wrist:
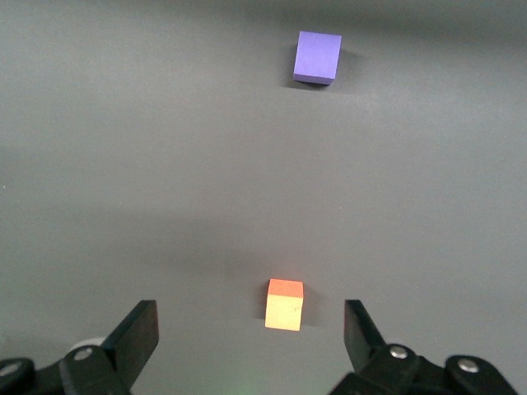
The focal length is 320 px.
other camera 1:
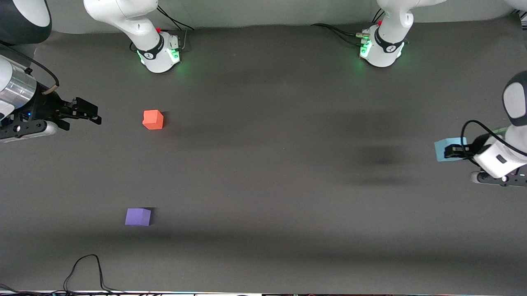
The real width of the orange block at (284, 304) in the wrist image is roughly 6.2cm.
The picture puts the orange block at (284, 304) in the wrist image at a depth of 54.5cm.
